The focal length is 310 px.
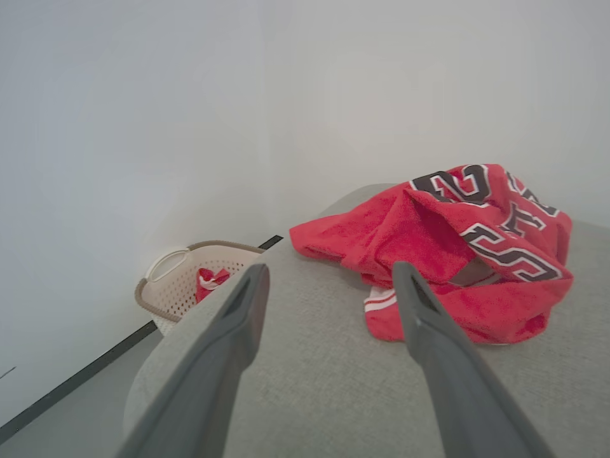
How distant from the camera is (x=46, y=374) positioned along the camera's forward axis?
0.586 meters

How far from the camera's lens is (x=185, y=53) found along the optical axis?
2.108ft

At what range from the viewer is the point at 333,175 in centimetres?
82.6

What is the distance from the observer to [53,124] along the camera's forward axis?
0.502 meters

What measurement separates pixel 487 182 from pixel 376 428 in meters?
0.214

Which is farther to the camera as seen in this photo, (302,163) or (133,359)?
(302,163)

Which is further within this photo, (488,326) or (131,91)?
(131,91)

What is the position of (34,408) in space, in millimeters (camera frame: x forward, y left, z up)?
(582, 499, -331)

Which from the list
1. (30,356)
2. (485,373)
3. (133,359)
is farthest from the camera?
(133,359)

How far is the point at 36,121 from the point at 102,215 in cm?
17.9

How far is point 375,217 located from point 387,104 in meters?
0.450

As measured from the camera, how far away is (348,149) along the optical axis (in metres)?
0.768

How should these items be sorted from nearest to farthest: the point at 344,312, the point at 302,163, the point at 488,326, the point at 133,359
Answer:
the point at 488,326, the point at 344,312, the point at 133,359, the point at 302,163

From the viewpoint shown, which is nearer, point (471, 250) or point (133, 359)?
point (471, 250)

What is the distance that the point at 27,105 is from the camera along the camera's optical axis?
0.470m

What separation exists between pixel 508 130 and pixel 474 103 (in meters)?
0.081

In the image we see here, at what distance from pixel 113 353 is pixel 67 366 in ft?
0.286

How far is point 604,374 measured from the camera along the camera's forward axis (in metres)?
0.199

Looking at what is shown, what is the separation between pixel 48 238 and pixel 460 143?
763mm

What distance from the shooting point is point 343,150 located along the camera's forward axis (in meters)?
0.776

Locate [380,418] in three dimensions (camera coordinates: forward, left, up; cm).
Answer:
(20.6, -5.3, -13.2)

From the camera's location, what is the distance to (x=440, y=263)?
0.832 ft

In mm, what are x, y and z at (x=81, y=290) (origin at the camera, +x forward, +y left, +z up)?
(603, 413, -114)
